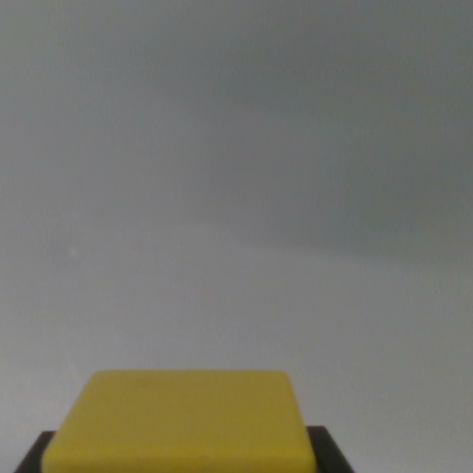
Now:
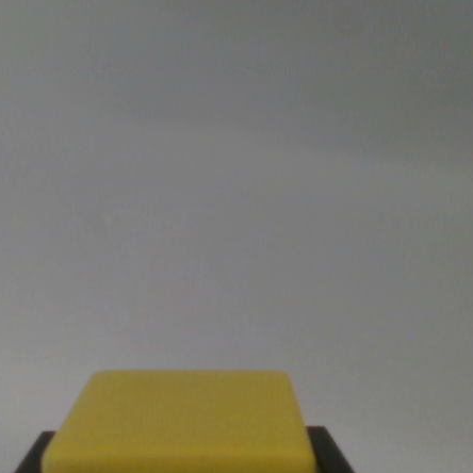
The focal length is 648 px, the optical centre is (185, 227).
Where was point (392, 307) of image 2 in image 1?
[443, 369]
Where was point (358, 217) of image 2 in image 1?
[398, 250]
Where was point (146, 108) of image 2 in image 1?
[118, 104]
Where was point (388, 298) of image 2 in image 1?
[437, 357]
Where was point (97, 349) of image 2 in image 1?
[55, 418]
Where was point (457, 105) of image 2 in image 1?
out of view
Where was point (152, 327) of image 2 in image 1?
hidden
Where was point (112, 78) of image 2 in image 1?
[73, 64]
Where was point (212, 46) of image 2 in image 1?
[205, 22]
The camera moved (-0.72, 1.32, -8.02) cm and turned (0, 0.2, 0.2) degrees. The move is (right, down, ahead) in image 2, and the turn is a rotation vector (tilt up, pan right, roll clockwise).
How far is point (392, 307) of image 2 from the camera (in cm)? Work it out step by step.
Match in image 1: (443, 369)
Lens distortion: small
With the camera's turn undone = (443, 369) rotated by (0, -0.2, -0.2) degrees = (441, 368)
Parallax in y = 368 − 307 = 61 px
Pixels from centre = 368 − 227 = 141 px
Depth = (focal length × move down − pixels from centre × move ahead) / parallax = (648 × 1.32 − 141 × (-8.02)) / 61 = (855.36 − (-1130.82)) / 61 = 1986.18 / 61 = 32.6 cm
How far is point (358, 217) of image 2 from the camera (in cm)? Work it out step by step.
Match in image 1: (398, 250)
Lens distortion: small
With the camera's turn undone = (398, 250) rotated by (0, -0.2, -0.2) degrees = (396, 249)
Parallax in x = 396 − 358 = 38 px
Pixels from centre = 396 − 185 = 211 px
Depth = (focal length × move right − pixels from centre × move ahead) / parallax = (648 × (-0.72) − 211 × (-8.02)) / 38 = (-466.56 − (-1692.22)) / 38 = 1225.66 / 38 = 32.3 cm
